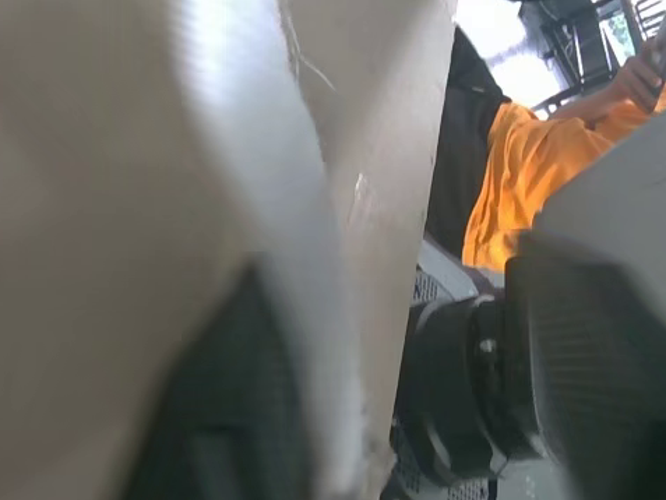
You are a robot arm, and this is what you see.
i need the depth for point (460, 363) approximately 0.265 metres
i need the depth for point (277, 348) approximately 0.073 metres
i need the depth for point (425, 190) approximately 0.179 metres
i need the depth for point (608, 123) approximately 0.918 metres
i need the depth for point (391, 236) approximately 0.151 metres
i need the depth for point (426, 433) approximately 0.272 metres
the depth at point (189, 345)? approximately 0.080 metres
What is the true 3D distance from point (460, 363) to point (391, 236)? approximately 0.136 metres
